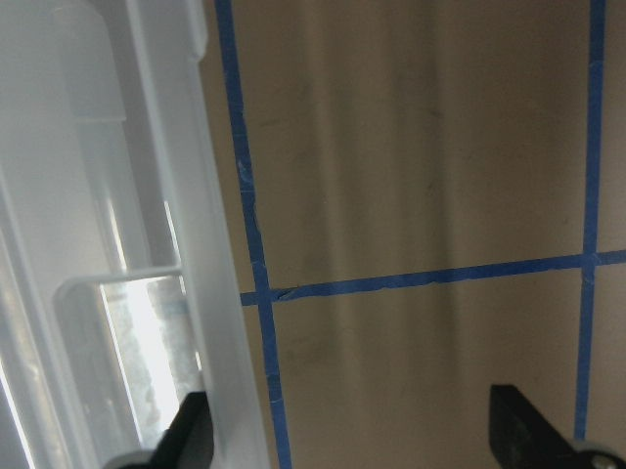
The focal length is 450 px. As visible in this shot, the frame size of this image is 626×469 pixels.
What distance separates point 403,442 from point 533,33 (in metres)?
0.311

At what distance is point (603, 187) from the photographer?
12.46 inches

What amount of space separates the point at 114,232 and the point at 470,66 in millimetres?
258

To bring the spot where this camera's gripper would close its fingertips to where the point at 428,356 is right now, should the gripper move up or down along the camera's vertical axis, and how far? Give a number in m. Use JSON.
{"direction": "down", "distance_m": 0.034}

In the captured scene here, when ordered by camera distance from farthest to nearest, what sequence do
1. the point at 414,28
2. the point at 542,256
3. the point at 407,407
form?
the point at 407,407
the point at 542,256
the point at 414,28

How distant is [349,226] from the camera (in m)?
0.315

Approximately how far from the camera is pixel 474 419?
1.171 ft

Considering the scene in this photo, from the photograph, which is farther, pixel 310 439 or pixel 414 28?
pixel 310 439

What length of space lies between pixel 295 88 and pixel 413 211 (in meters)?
0.115

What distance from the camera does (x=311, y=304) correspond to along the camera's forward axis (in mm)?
327

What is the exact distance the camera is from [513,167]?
311mm

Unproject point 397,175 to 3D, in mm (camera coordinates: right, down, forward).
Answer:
(54, -38, 308)

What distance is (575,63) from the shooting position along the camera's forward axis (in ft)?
0.970

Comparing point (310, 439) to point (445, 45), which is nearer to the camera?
point (445, 45)

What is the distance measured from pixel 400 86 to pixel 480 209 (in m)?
0.102

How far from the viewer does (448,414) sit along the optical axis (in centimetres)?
35.5

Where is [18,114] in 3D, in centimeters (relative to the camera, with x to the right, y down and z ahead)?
(-18.9, -7.4, 28.3)

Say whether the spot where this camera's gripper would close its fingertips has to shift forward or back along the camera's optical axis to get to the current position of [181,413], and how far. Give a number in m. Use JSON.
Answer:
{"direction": "back", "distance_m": 0.031}

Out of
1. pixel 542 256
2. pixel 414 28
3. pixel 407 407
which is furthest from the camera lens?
pixel 407 407

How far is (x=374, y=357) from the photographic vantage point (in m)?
0.340

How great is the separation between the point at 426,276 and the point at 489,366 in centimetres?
9.1

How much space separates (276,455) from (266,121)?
25.6 centimetres

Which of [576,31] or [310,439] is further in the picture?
[310,439]

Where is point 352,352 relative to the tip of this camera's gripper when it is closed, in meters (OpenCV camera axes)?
(0.014, 0.030, 0.178)

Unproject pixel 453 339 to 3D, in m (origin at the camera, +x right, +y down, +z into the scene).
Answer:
(0.101, 0.081, 0.339)

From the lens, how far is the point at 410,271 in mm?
325

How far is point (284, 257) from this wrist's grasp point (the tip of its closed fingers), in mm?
168
